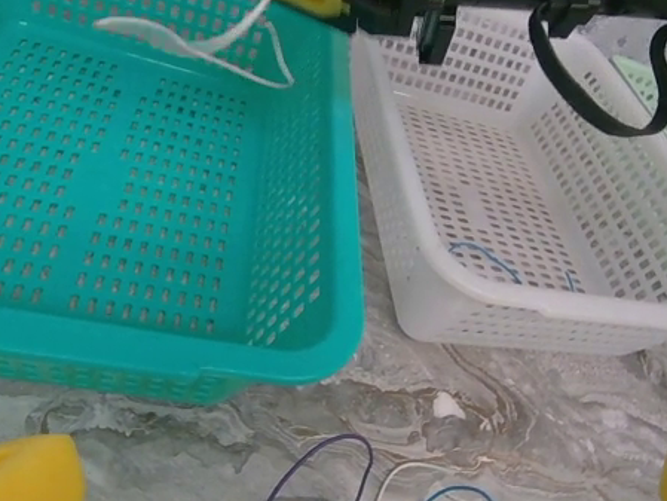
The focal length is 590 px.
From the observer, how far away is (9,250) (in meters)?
0.32

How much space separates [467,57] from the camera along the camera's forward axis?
545 mm

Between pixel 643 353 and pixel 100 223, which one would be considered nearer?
pixel 100 223

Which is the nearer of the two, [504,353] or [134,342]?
[134,342]

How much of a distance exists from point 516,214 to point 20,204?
37.2 cm

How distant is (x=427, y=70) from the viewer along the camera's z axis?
0.55 metres

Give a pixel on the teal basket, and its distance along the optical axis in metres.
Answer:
(311, 353), 0.219 metres

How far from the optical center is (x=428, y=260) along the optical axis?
0.910ft

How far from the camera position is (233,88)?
47.4 centimetres

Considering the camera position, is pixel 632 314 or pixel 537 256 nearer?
pixel 632 314

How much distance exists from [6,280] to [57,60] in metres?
0.19

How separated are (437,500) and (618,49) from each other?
0.60m

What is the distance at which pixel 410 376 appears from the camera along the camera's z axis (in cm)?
35.9

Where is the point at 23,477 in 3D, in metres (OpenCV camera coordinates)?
(-0.043, 0.032, 0.082)

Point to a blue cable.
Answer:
(502, 265)

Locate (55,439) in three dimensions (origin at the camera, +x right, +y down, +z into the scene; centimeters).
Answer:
(-4.2, 2.9, 9.1)

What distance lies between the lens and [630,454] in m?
0.38

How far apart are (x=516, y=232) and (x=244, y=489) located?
0.31m

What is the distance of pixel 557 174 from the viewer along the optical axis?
539mm
